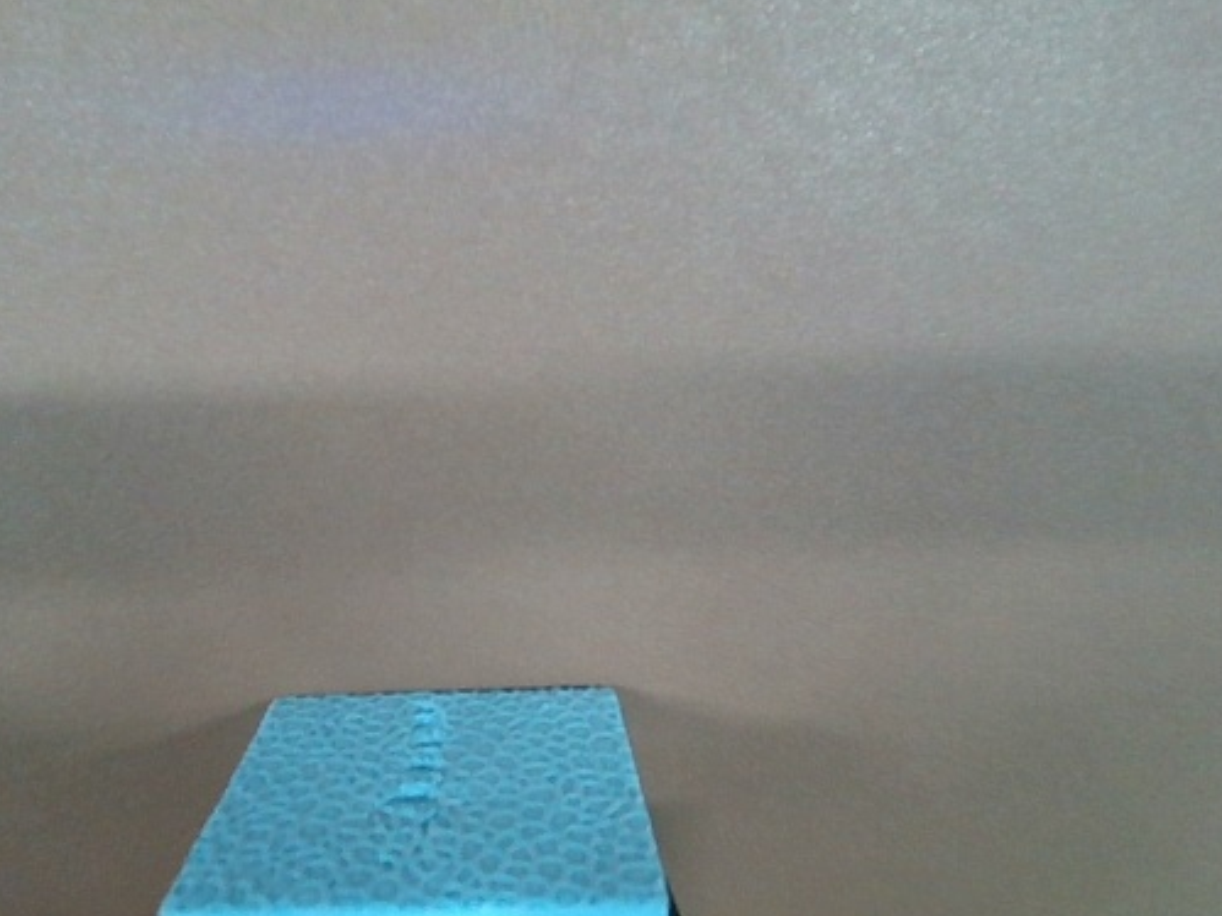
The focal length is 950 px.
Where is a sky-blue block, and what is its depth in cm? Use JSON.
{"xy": [449, 833], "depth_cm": 11.7}
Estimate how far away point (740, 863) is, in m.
0.171
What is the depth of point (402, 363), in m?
0.145
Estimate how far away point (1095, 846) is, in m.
0.171
